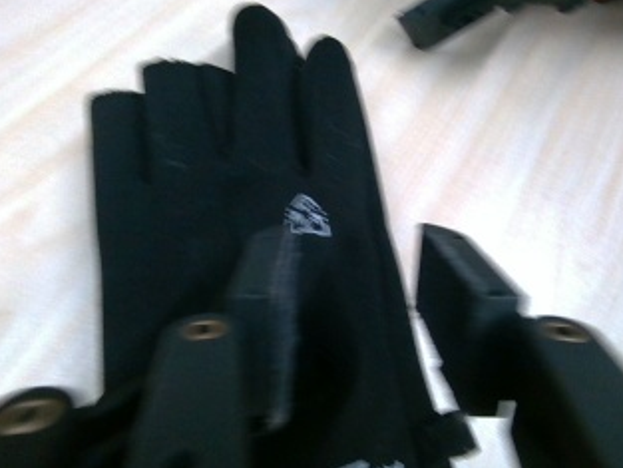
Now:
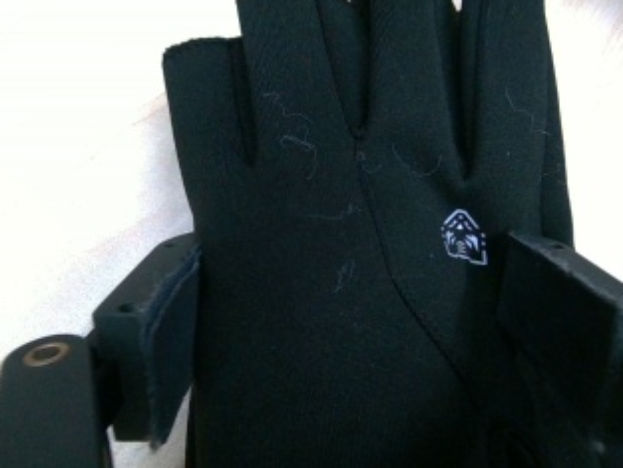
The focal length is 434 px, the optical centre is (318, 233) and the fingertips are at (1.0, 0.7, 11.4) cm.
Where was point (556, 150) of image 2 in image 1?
[368, 159]
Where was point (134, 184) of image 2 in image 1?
[50, 205]
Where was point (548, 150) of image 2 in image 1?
[362, 158]
